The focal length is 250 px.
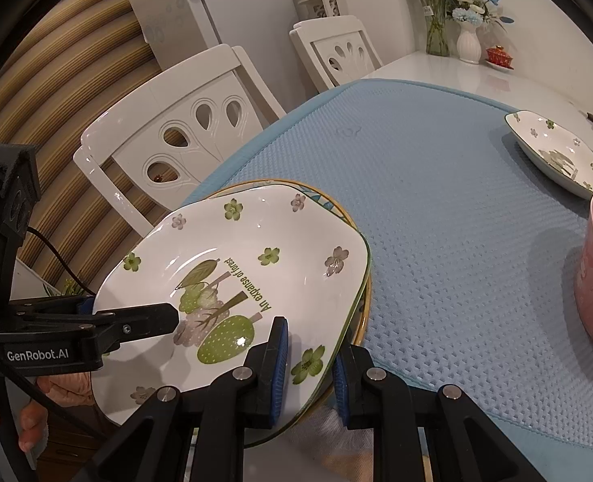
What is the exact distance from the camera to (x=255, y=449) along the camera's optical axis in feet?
0.376

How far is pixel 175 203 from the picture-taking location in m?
0.353

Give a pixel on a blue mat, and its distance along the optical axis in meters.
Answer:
[443, 218], 0.174 meters

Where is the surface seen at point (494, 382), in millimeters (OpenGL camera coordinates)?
(116, -80, -93)

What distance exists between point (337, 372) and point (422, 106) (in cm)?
36.9

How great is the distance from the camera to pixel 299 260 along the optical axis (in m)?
0.154

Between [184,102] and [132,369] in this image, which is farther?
[184,102]

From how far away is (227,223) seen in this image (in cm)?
19.0

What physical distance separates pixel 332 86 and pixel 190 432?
0.633 meters

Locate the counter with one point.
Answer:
(443,73)

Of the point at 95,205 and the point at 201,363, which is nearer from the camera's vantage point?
the point at 201,363

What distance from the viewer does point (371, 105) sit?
32.3 centimetres

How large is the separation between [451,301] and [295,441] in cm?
13.1

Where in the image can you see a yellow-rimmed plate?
(364, 300)

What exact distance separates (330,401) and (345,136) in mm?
273

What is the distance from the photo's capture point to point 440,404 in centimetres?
5.4

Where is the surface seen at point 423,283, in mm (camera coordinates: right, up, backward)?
(84, -27, -148)

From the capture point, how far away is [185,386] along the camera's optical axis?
117 mm

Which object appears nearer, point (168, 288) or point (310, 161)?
point (168, 288)

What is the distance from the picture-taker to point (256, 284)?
0.506 ft
